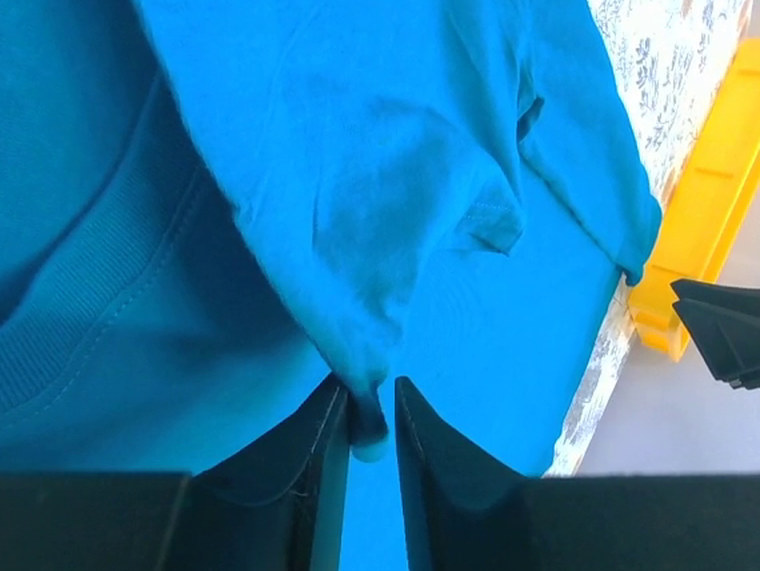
> How far does the ribbed neckband at pixel (98, 272) sit from the gripper fingertips? Measure in cm.
approx. 7.5 cm
